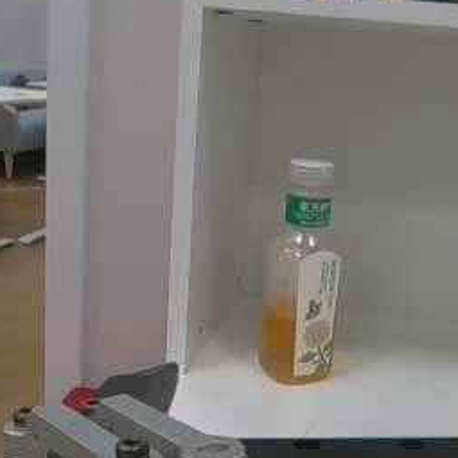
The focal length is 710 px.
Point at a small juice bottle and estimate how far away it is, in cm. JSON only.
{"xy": [300, 275], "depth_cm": 62.4}
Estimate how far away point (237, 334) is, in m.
0.756
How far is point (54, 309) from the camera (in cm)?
79.9
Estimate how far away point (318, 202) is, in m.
0.597
